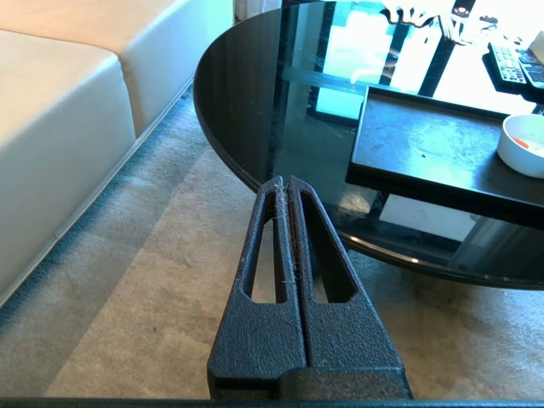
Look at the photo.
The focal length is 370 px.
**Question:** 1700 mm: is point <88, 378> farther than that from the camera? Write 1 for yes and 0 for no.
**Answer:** 0

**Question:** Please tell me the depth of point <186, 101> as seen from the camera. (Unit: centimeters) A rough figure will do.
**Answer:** approximately 148 cm

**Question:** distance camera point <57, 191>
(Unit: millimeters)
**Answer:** approximately 769 mm

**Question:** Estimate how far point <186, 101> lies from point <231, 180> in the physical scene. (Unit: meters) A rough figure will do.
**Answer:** approximately 0.49 m

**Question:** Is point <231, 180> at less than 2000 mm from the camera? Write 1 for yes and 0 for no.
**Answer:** 1

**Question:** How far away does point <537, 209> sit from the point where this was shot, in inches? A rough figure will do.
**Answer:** approximately 21 in

